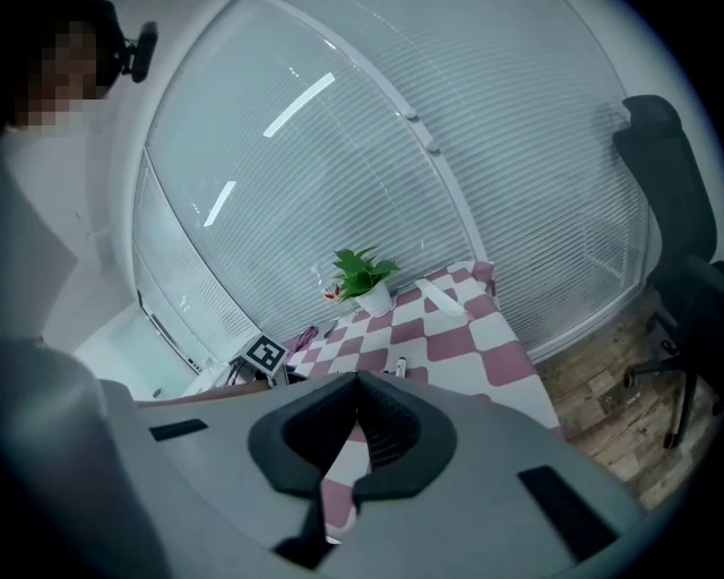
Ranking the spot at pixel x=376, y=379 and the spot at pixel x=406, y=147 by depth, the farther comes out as the spot at pixel x=406, y=147.
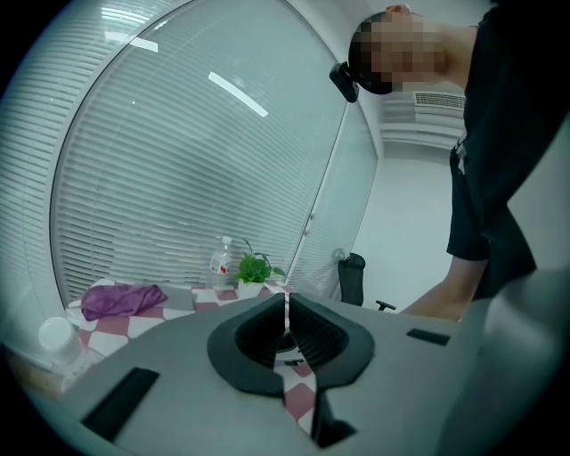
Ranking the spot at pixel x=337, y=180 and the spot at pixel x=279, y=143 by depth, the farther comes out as the spot at pixel x=337, y=180.
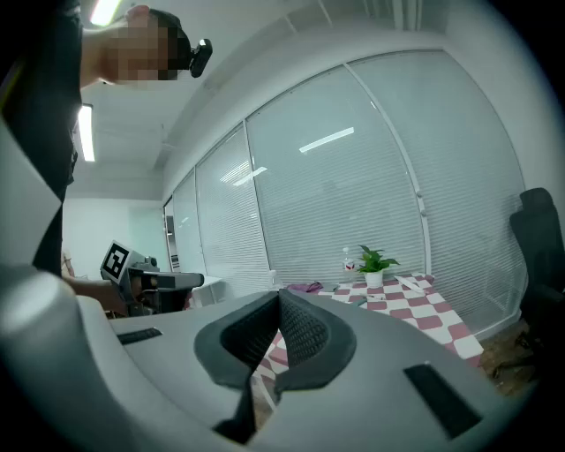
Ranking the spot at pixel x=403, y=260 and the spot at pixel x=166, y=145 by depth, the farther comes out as the spot at pixel x=166, y=145.
